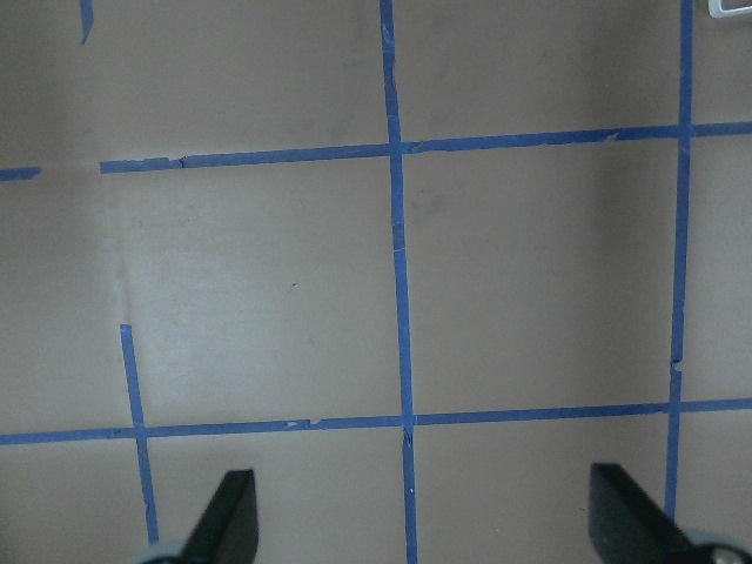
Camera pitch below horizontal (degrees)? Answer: 80 deg
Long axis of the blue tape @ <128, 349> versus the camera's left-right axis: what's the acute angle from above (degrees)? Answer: 87 deg
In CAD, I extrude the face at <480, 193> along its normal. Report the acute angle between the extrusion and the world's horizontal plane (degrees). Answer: 90 deg
